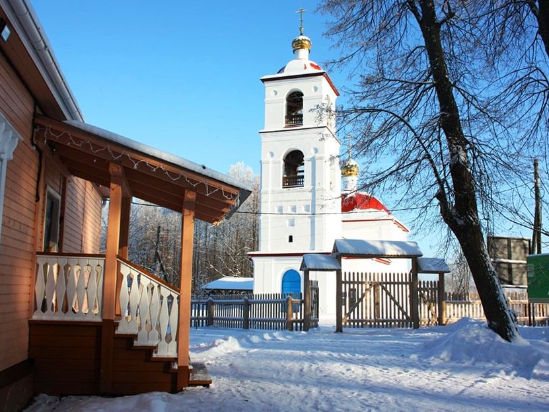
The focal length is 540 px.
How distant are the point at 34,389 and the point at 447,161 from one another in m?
8.14

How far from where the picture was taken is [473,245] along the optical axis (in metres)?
10.8

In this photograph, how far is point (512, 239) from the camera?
46.3 feet

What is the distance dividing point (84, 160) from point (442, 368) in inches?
268

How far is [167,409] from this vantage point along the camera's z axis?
20.2ft

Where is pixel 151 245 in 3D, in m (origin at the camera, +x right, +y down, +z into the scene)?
(-12.93, 4.17, 56.87)

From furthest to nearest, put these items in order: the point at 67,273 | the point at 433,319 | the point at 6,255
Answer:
the point at 433,319, the point at 67,273, the point at 6,255

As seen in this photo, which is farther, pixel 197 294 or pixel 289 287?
pixel 197 294

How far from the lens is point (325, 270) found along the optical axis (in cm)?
1838

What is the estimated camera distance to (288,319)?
61.0 feet

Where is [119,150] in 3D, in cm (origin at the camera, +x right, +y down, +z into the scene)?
(-204, -73, 713)

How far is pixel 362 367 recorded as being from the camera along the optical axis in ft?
30.9

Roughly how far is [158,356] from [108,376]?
0.67m

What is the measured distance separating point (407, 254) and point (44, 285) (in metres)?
13.8

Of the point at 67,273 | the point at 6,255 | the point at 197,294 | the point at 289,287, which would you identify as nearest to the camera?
the point at 6,255

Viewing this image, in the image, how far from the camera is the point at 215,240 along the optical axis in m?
58.6

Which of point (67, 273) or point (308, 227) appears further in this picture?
point (308, 227)

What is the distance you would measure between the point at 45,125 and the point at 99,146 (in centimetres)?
77

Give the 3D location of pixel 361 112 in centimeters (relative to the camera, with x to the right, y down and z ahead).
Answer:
(196, -211, 1215)

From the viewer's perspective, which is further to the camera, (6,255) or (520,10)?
(520,10)

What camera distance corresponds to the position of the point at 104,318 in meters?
7.02

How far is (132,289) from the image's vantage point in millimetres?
7275

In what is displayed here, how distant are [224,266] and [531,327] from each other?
144 ft
